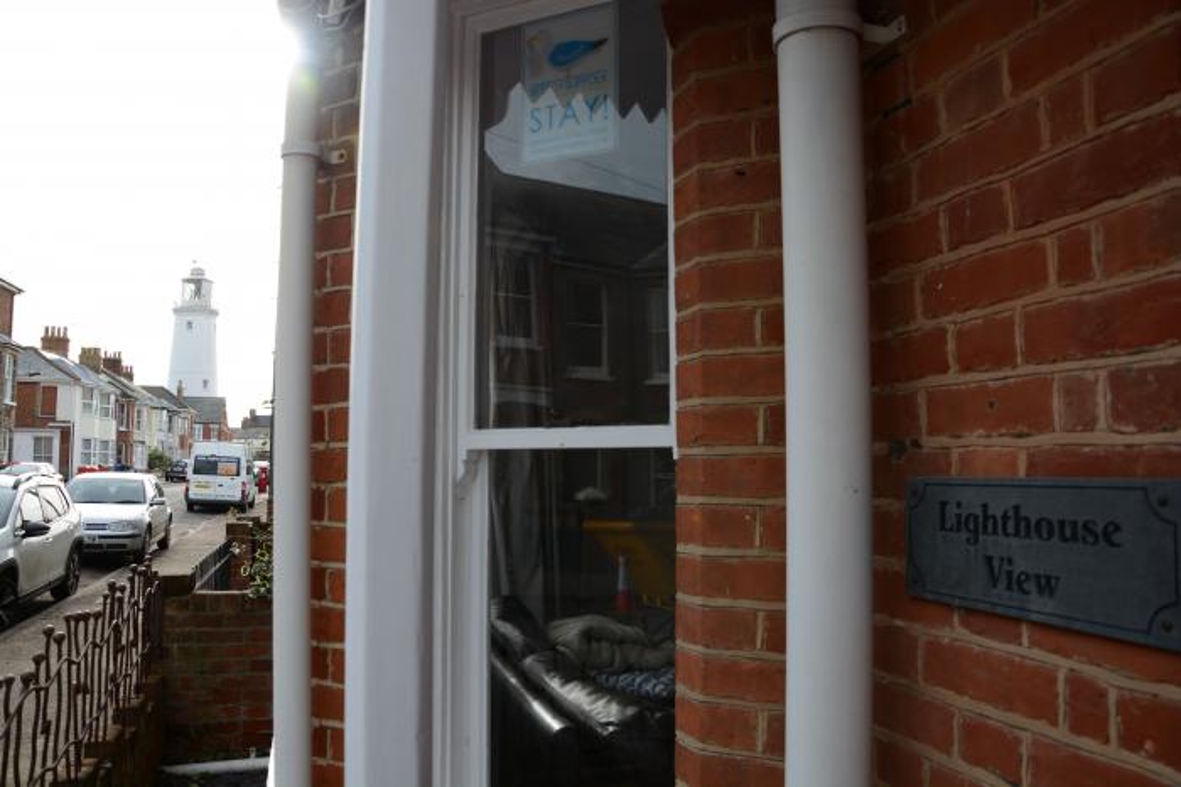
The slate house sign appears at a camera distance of 1.35 m.
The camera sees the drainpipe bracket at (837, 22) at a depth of 1.52 m.
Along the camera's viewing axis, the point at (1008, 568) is 1.39 m out.
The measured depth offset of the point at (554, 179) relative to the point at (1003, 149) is 0.63 m.
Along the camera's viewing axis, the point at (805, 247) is 1.52 m out.
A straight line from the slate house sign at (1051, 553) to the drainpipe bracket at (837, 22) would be 0.69 m long.
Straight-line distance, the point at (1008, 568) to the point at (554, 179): 1.03 m.
